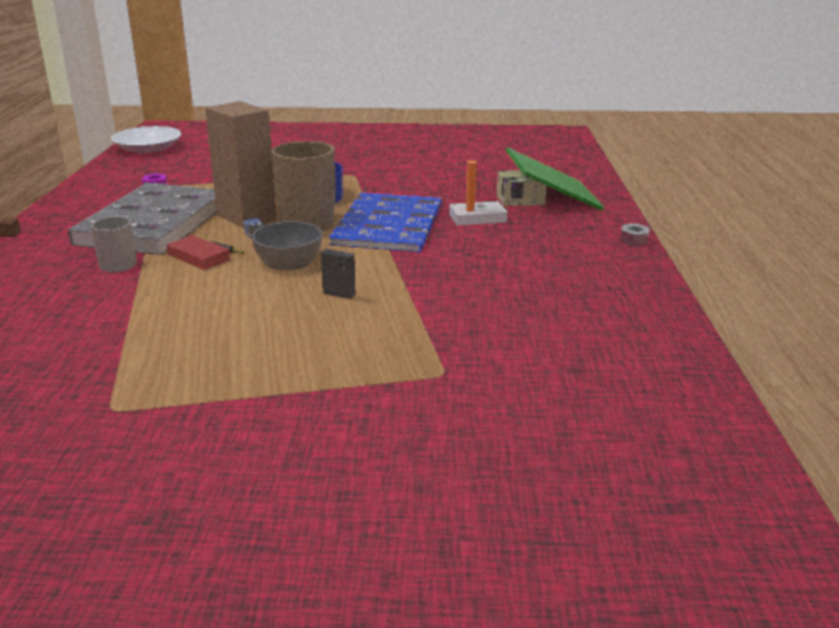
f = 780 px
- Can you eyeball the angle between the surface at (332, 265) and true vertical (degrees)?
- 0°
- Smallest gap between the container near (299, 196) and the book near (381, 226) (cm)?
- 1.1cm
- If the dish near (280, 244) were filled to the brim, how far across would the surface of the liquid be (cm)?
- 7.8cm
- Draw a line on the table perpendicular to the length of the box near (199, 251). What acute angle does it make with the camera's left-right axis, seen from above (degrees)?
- 52°
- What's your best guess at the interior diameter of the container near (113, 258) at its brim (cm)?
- 4.2cm
